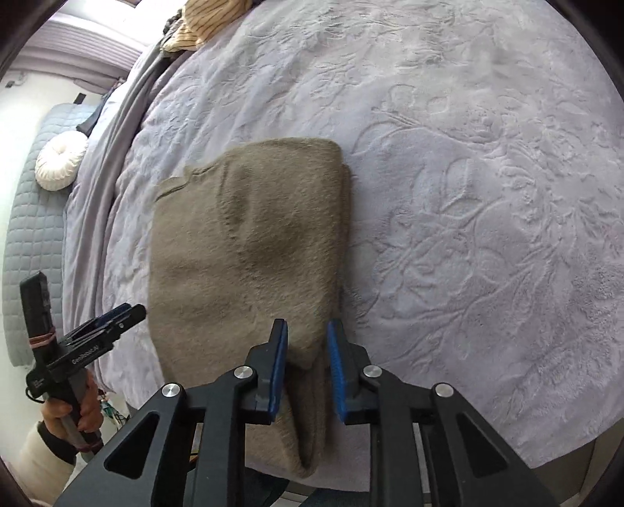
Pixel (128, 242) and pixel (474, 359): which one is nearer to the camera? Pixel (474, 359)
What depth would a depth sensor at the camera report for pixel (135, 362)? 30.8 centimeters
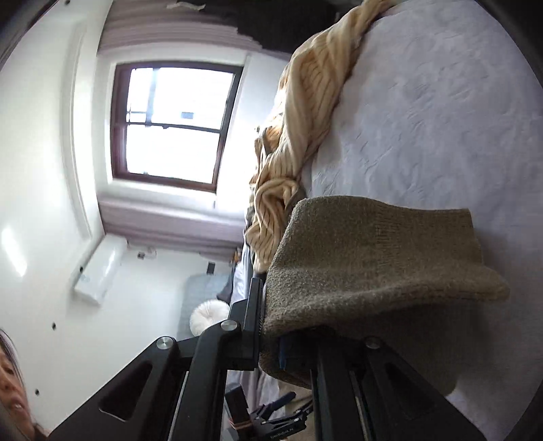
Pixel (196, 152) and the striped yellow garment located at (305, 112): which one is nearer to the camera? The striped yellow garment located at (305, 112)
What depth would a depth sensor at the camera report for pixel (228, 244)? 250.3 centimeters
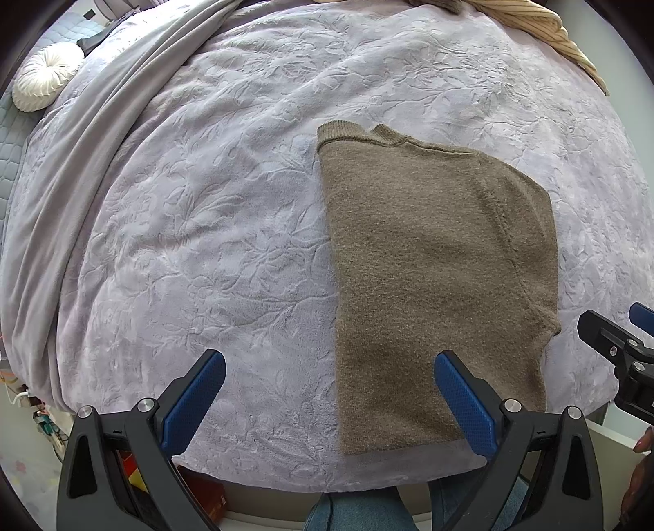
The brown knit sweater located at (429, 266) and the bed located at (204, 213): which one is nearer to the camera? The brown knit sweater
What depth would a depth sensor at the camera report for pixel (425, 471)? 19.2 centimeters
